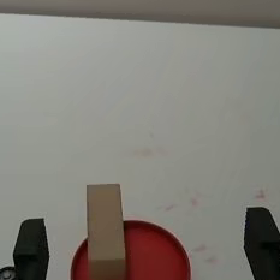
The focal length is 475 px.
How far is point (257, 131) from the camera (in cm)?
35.7
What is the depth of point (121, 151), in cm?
34.1
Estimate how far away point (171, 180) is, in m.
0.324
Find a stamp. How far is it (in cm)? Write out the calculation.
Location: (105, 236)
Opposite edges: (87, 238), (124, 236)
Size in the image = sqrt((124 - 87)^2 + (238 - 236)^2) = 37 px
Actual size ≈ 2.0 cm
Distance from the camera = focal length * actual size / size in the image = 475 * 2.0 / 37 = 25.7 cm
